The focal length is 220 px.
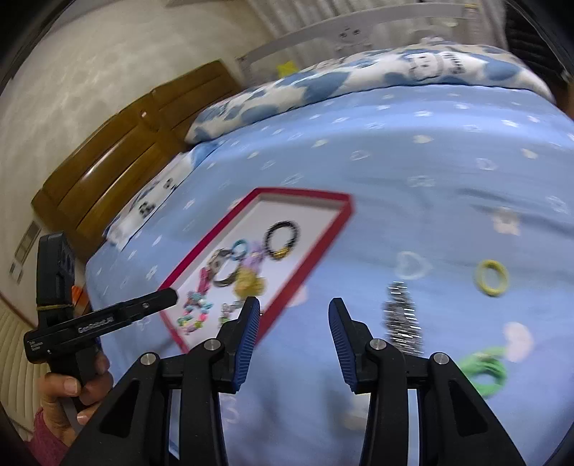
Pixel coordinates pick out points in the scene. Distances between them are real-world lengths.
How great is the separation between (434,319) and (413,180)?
215mm

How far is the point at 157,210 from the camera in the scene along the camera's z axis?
0.780m

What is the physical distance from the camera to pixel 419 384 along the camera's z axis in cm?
6.1

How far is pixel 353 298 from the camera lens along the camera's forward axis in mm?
214

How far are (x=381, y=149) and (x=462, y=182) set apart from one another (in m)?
0.181

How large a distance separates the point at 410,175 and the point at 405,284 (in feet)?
0.628

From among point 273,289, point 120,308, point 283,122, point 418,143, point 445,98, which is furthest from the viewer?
point 283,122

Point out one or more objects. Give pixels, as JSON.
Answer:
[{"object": "yellow ring", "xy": [491, 277]}, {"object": "silver chain", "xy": [401, 315]}]

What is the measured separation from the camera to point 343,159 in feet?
1.326

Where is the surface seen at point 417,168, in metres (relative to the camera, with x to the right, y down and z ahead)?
(0.203, -0.124, 0.300)

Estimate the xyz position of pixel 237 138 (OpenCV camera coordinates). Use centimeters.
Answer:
(-25.0, -49.9, 92.0)

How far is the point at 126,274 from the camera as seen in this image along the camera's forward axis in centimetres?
50.6

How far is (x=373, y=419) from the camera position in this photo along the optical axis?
0.147 feet

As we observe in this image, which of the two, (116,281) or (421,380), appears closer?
(421,380)

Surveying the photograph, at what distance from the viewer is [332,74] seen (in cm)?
75.0

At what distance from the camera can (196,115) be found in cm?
124.9

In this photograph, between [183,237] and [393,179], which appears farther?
[183,237]

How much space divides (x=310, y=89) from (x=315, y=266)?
908 millimetres
